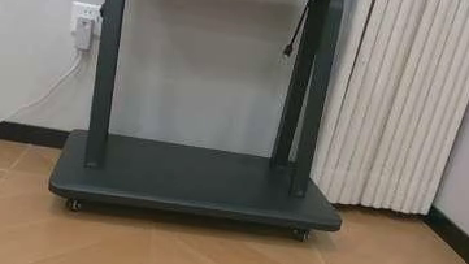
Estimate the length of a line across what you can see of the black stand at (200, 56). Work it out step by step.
Real span ≈ 55.9 cm
Opposite edges: (98, 51), (332, 63)
Apparent span = √((332 - 98)² + (63 - 51)²) = 234 px
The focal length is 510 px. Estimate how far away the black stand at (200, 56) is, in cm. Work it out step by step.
Depth = focal length × real span / apparent span = 510 × 55.9 / 234 = 121.8 cm
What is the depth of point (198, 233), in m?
1.214
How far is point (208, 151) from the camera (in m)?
1.523
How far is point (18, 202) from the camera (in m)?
1.206
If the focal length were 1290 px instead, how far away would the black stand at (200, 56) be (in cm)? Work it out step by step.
Depth = focal length × real span / apparent span = 1290 × 55.9 / 234 = 308.2 cm
